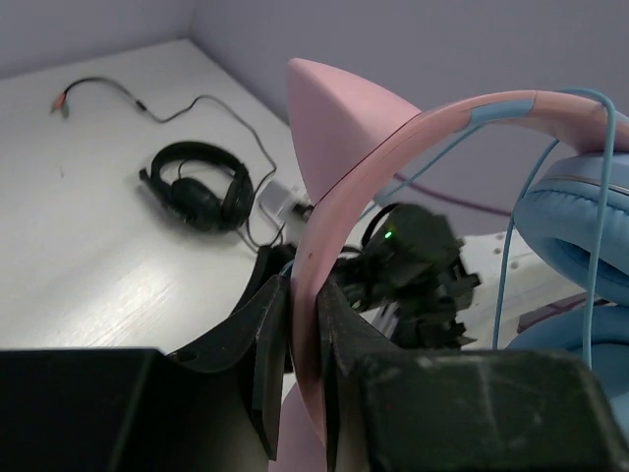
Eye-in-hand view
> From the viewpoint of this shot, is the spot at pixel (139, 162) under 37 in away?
Yes.
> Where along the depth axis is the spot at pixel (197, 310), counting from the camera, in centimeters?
It's roughly 53.4 cm from the lens.
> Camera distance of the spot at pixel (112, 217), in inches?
Estimated at 21.6 in.
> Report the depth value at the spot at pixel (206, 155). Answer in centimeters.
It's 66.9 cm away.
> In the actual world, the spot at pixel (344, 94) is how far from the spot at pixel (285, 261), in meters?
Estimated: 0.236 m.
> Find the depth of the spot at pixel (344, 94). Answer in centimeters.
Estimated at 11.9 cm.
